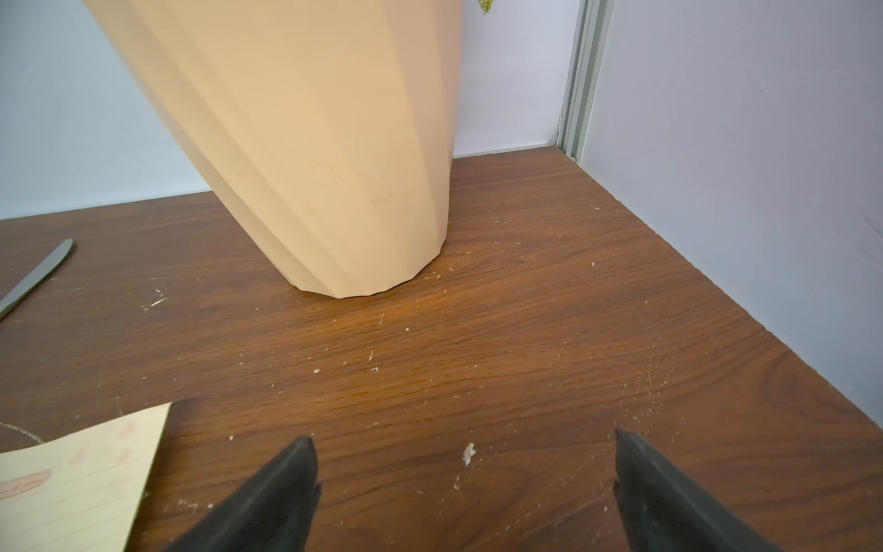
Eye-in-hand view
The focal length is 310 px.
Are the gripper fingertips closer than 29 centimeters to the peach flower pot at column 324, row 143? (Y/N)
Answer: Y
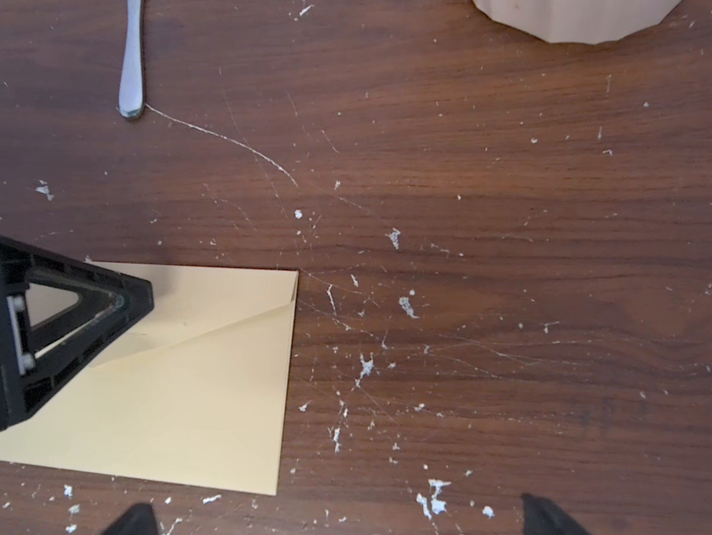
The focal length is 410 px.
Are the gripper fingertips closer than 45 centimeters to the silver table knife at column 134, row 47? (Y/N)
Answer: Y
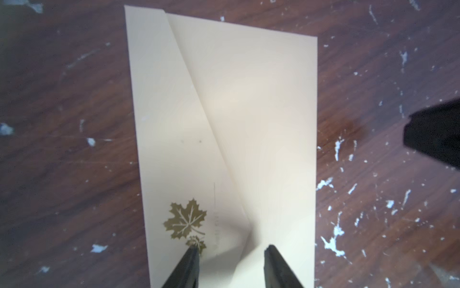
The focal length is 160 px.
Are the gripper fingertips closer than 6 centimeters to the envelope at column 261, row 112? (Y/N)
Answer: N
